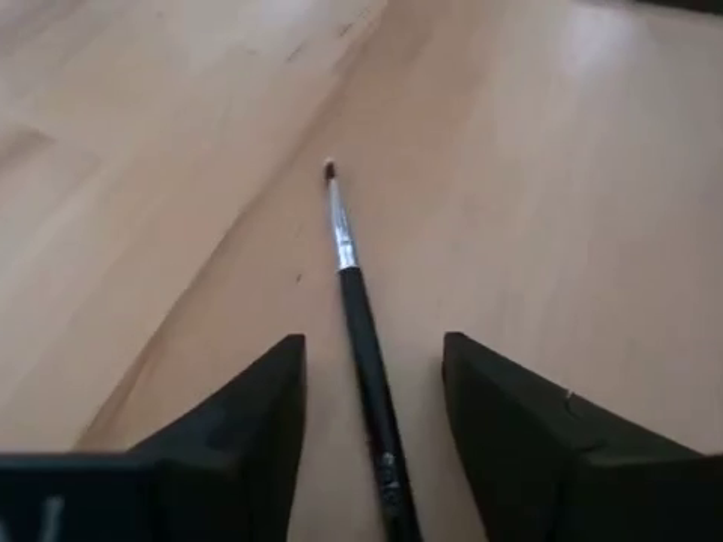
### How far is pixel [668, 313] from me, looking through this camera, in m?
0.124

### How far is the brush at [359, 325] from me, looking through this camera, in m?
0.114

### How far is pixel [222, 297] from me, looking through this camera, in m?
0.119

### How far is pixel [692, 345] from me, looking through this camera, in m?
0.120

